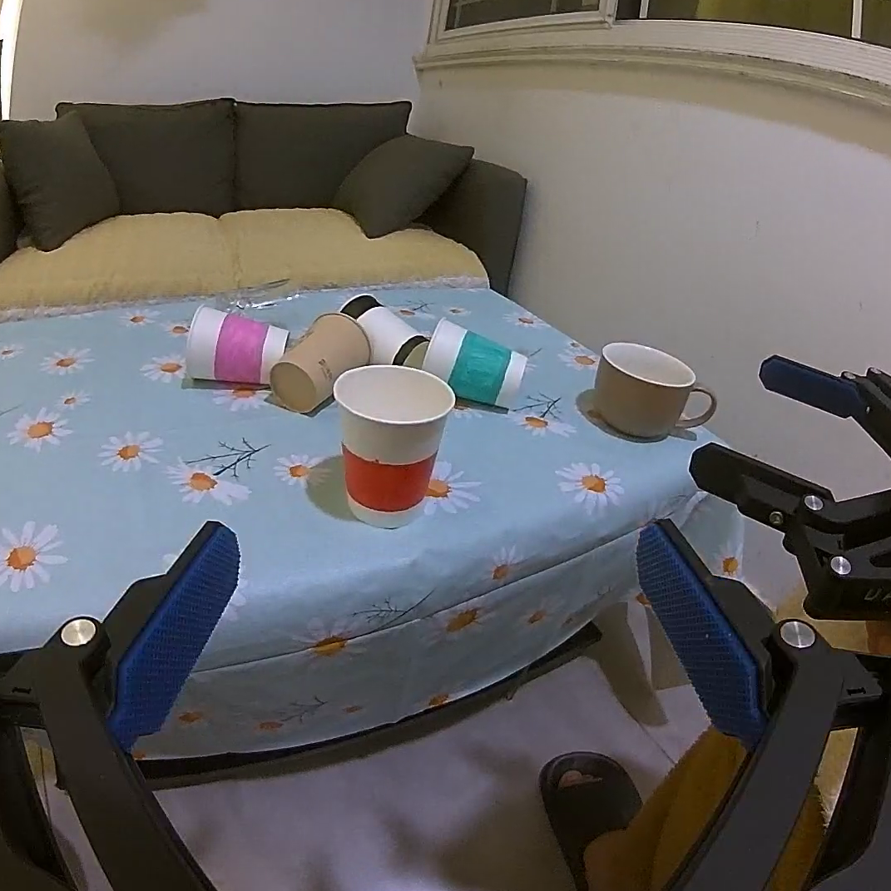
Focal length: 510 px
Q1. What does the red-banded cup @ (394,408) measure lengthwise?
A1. 10.5 centimeters

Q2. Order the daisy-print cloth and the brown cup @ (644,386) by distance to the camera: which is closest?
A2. the daisy-print cloth

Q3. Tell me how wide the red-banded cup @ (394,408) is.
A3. 5.9 centimeters

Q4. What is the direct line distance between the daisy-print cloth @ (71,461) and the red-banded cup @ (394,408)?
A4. 26.9 centimeters

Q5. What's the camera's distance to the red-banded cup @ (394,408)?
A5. 30.9 centimeters

